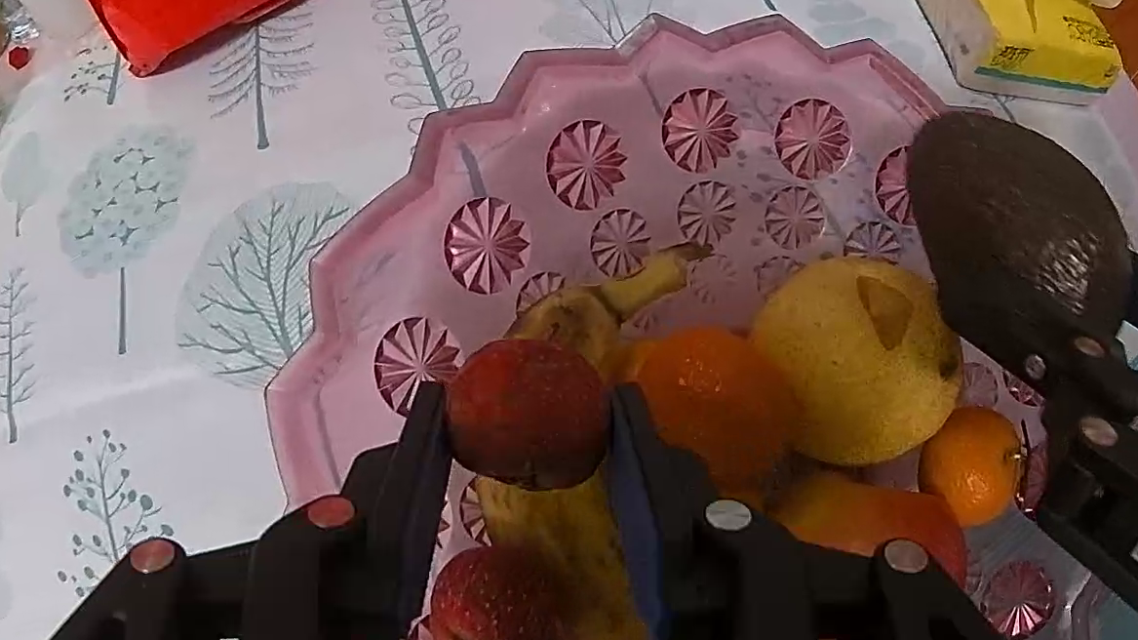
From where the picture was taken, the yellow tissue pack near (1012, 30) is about 8.5 inches away.
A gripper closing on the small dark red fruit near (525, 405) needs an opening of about 1.2 inches.
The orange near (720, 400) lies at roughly 5.2 inches from the camera.
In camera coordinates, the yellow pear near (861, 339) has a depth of 5.7 inches.
